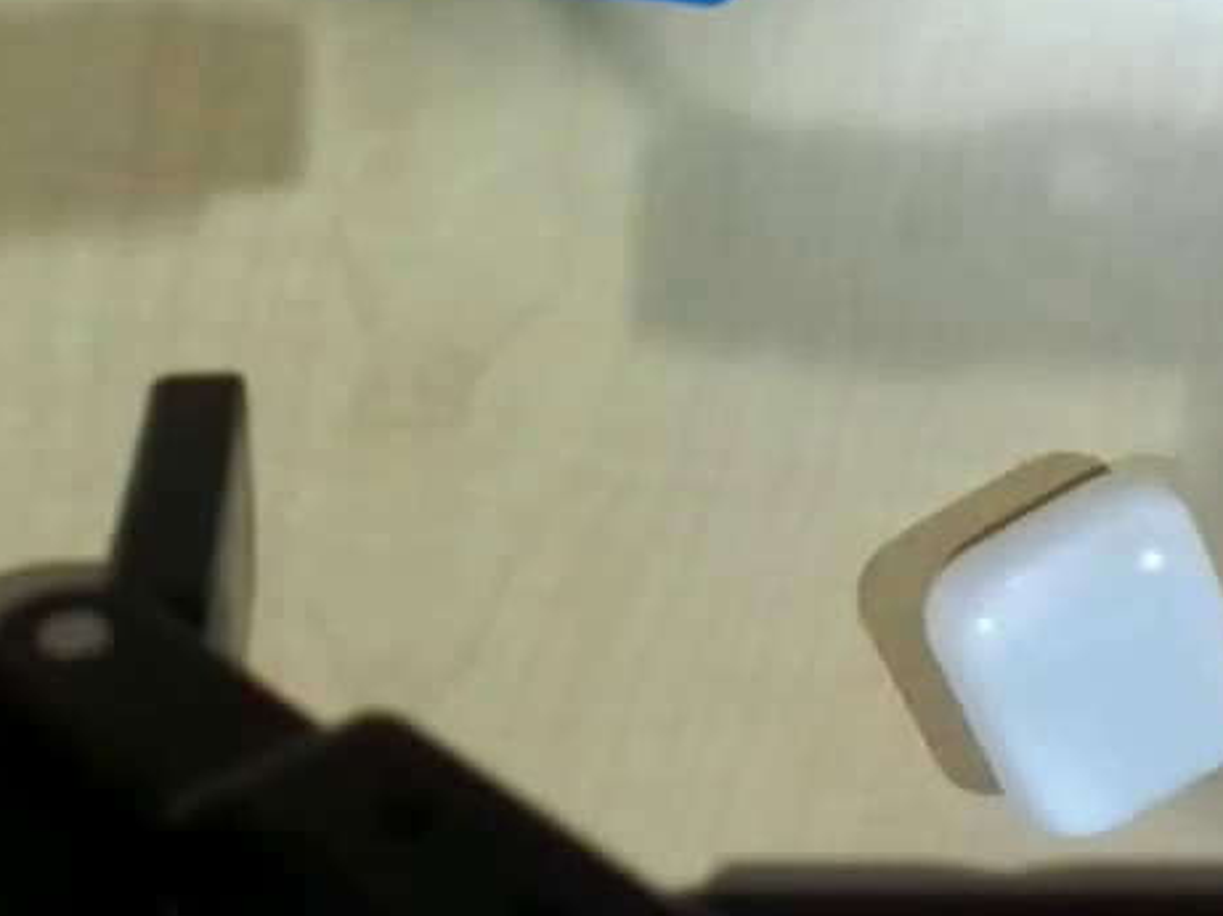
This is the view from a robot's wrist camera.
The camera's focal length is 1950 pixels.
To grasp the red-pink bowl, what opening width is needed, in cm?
No red-pink bowl in this image

